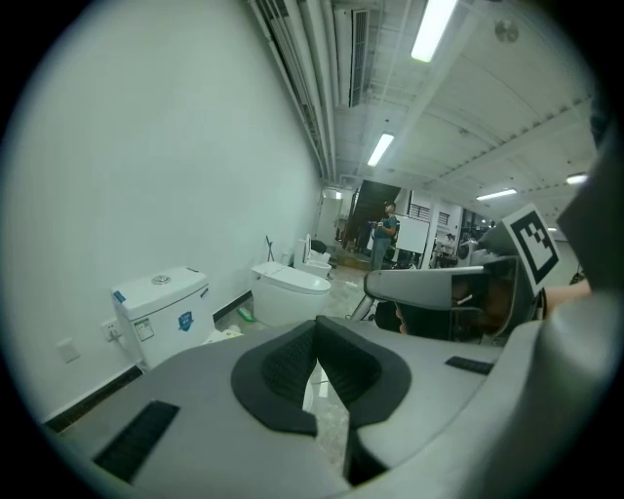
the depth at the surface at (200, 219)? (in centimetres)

approx. 81.4 centimetres

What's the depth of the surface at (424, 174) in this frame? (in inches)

approx. 122.4 inches

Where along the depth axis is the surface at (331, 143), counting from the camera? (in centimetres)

approx. 236.7 centimetres

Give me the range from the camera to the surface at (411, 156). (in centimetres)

approx. 257.8 centimetres

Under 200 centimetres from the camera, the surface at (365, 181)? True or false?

false

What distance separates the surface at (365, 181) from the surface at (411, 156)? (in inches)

approx. 66.4 inches

